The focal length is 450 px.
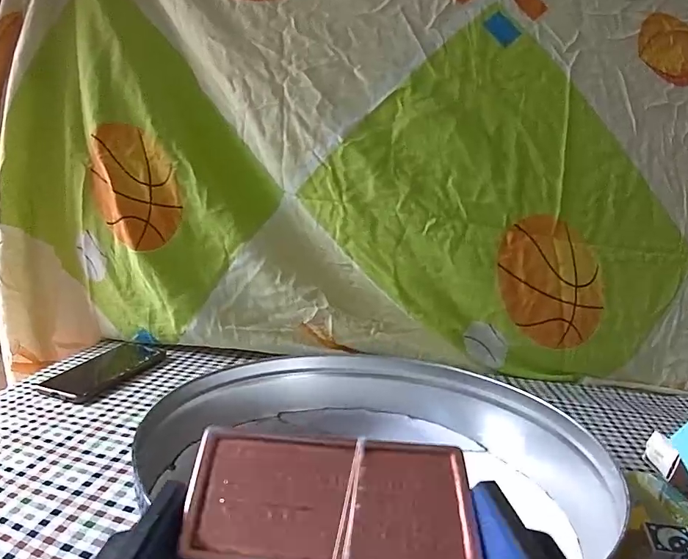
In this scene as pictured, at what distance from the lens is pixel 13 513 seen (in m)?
0.189

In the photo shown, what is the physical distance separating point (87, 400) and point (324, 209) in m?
0.324

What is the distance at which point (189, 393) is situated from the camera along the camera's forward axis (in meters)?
0.271

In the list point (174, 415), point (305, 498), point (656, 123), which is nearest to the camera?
point (305, 498)

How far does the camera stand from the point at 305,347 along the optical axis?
0.543 metres

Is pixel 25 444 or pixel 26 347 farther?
pixel 26 347

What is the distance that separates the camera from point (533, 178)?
1.577ft

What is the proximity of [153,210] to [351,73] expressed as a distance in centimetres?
27.8

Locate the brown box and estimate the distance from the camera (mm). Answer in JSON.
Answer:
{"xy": [329, 516], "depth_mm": 94}

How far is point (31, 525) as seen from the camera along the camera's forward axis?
0.184 m

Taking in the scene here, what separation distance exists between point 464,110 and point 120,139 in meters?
0.402

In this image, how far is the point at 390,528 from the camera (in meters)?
0.092

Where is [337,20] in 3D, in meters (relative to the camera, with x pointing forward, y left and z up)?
(0.466, 0.005, 0.309)

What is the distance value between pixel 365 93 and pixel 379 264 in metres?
0.199

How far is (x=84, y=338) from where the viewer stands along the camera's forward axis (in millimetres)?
545

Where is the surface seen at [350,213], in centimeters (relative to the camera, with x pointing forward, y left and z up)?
(50.5, -0.8, 7.5)

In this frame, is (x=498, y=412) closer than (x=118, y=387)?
Yes

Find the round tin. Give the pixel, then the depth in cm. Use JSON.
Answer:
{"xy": [564, 427], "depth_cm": 25.4}

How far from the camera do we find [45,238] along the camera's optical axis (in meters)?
0.518
